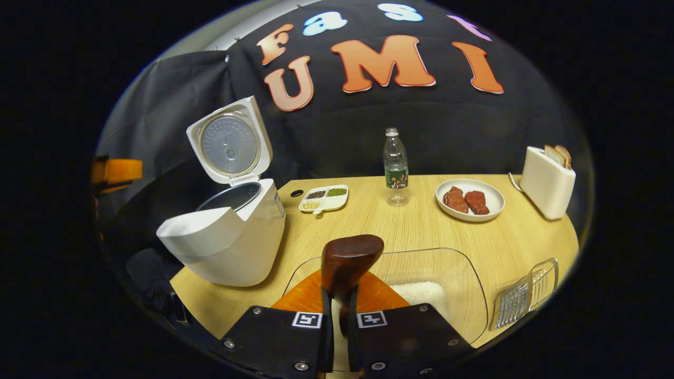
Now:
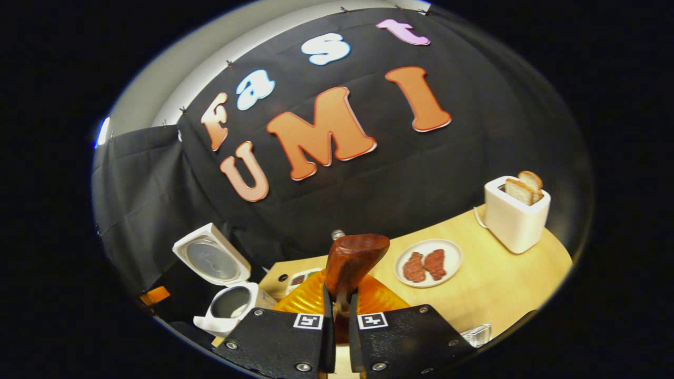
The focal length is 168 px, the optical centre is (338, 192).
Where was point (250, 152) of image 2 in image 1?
[306, 64]
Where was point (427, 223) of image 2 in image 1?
[462, 173]
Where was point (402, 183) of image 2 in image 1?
[451, 124]
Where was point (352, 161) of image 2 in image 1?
[409, 89]
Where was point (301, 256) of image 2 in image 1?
[322, 177]
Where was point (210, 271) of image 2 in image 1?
[220, 161]
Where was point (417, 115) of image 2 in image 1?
[476, 76]
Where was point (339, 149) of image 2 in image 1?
[400, 76]
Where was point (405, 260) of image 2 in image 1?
[445, 191]
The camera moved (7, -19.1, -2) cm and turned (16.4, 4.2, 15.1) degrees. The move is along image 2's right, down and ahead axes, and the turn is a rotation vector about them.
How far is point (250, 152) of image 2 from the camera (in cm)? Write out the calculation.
Same point in image 1: (306, 64)
Lens distortion: too large to triangulate
Depth: about 66.8 cm
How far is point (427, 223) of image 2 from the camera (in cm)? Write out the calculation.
Same point in image 1: (462, 173)
Lens distortion: too large to triangulate
Depth: about 61.3 cm
